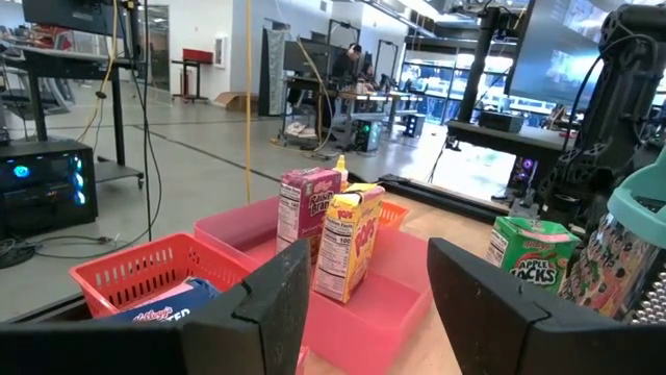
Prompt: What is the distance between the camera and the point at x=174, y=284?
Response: 0.36 meters, roughly.

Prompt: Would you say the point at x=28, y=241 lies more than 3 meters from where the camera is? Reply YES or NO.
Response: NO

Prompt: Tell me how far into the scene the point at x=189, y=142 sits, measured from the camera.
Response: Around 4.01 meters.

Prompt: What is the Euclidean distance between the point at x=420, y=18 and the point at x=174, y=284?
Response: It comes to 5.65 meters.

